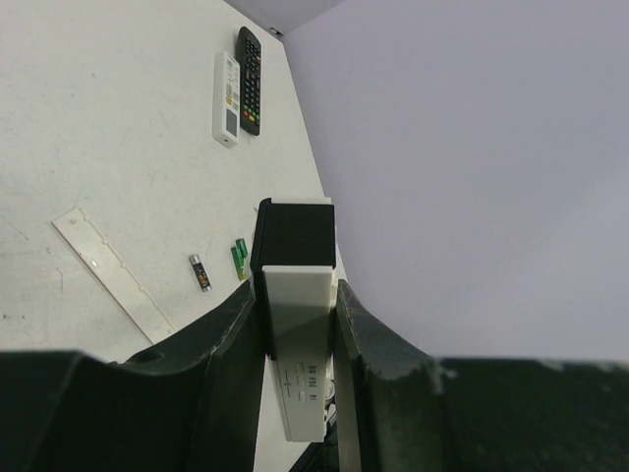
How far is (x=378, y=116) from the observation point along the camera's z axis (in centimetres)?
77.1

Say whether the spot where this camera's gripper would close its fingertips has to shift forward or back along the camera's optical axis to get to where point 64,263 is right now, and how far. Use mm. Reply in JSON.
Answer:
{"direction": "forward", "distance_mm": 155}

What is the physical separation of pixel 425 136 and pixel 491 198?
0.169 meters

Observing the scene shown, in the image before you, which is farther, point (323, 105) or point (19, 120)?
point (323, 105)

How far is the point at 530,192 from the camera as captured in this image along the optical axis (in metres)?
0.671

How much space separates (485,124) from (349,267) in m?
0.378

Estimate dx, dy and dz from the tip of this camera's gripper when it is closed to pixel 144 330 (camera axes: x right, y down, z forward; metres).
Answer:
(-0.149, 0.066, 0.204)

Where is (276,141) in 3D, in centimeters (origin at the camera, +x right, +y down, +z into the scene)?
(-6.2, -17.3, 67.5)

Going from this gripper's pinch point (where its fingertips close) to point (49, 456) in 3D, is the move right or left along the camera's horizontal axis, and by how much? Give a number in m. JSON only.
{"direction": "left", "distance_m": 0.017}

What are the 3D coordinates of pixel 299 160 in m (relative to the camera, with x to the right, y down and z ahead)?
(-0.025, -0.152, 0.738)

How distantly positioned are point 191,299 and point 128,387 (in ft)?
1.273

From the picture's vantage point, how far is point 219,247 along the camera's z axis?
474 mm

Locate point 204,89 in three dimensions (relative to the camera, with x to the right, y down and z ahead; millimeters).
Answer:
(-148, -206, 528)

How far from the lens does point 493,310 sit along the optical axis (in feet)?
2.349

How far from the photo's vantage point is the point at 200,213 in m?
0.460

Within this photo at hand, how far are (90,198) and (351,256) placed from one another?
1.845 feet

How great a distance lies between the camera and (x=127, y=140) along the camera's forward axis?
390 millimetres

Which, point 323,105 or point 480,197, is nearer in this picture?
point 480,197

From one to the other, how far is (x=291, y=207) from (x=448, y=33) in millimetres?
741

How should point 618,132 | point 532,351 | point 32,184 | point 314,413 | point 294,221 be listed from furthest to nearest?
point 532,351
point 618,132
point 32,184
point 314,413
point 294,221

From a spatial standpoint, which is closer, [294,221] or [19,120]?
[294,221]

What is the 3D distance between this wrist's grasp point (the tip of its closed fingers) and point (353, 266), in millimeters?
680

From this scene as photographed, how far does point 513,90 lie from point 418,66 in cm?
17.7

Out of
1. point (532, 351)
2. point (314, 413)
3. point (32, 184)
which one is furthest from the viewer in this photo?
point (532, 351)

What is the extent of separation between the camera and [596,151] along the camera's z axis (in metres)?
0.627

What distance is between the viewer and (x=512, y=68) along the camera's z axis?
66.3 centimetres

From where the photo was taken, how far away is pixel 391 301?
0.794 m
